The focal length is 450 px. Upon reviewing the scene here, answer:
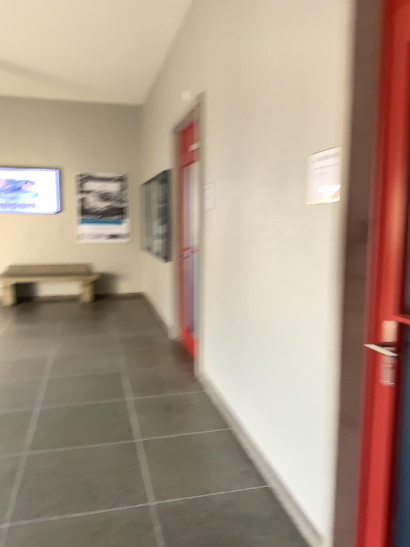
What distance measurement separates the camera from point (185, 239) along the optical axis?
4.82 m

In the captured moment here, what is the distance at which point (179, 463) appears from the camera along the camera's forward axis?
2627 mm

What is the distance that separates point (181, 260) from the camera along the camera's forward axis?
194 inches

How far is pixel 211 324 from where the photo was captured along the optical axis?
12.3ft

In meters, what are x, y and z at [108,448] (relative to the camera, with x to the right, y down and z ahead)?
(-0.60, 1.09, 2.79)

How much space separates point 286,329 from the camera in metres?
2.32

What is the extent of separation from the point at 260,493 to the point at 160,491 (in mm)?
522

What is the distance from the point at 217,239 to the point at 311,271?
1.57m

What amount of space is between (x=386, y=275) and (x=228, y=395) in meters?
1.92

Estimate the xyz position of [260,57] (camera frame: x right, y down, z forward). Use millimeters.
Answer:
(309, -1211, 2566)

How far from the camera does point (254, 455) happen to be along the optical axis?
2.69 m

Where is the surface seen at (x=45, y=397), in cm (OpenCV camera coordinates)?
(-126, 98, 356)

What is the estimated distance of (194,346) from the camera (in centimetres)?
453

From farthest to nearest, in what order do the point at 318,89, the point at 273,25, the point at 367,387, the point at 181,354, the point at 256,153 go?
the point at 181,354
the point at 256,153
the point at 273,25
the point at 318,89
the point at 367,387

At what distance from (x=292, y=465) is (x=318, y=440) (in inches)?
13.9

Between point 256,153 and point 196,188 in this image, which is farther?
point 196,188

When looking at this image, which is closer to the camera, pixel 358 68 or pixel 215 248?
pixel 358 68

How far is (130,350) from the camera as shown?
4738mm

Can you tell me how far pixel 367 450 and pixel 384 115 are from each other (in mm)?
1240

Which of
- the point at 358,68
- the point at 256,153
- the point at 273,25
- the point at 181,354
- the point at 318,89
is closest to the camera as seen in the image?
the point at 358,68

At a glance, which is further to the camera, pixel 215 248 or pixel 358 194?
pixel 215 248

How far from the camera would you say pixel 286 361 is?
7.63 feet

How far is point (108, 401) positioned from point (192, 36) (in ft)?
11.1
